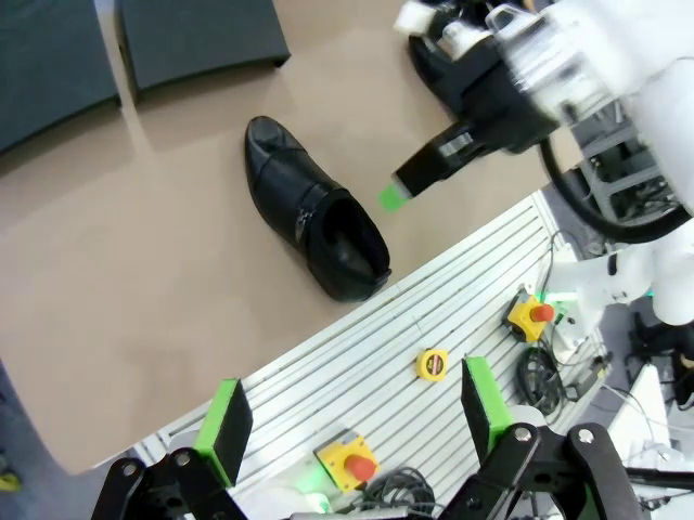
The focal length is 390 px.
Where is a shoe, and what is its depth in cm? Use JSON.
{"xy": [315, 213], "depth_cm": 43.7}
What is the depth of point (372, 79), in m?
0.614
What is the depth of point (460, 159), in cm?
29.9
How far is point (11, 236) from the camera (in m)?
0.357
